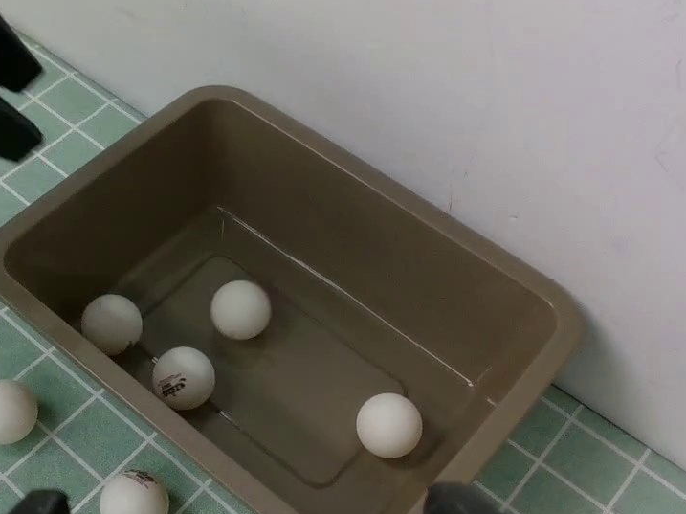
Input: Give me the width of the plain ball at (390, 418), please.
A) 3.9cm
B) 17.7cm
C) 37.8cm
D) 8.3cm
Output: A
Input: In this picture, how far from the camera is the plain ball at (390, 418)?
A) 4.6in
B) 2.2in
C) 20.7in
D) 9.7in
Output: C
